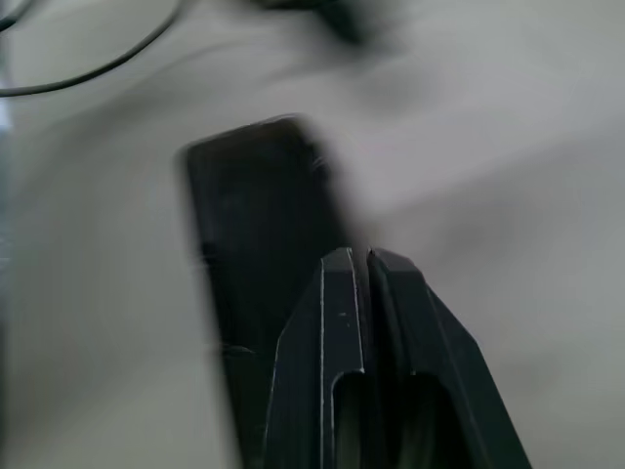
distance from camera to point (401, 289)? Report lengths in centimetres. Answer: Looks like 7.1 centimetres.
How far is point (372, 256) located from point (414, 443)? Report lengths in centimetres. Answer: 3.6 centimetres
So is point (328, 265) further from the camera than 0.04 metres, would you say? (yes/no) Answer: Yes.
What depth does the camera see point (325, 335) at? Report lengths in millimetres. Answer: Approximately 64 millimetres.
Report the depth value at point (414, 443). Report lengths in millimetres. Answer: 62 millimetres, roughly.
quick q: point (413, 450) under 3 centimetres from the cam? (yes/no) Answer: No.
